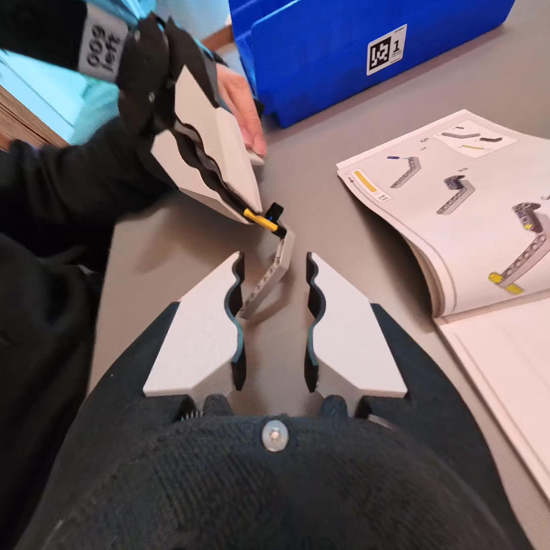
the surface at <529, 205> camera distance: 5.0 inches
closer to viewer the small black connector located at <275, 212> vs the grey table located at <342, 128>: the small black connector
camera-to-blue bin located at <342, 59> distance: 9.7 inches
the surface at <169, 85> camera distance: 6.1 inches
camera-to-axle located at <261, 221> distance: 5.9 inches
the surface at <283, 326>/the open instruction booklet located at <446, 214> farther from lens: the surface at <283, 326>
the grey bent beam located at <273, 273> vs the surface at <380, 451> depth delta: 4.2 inches
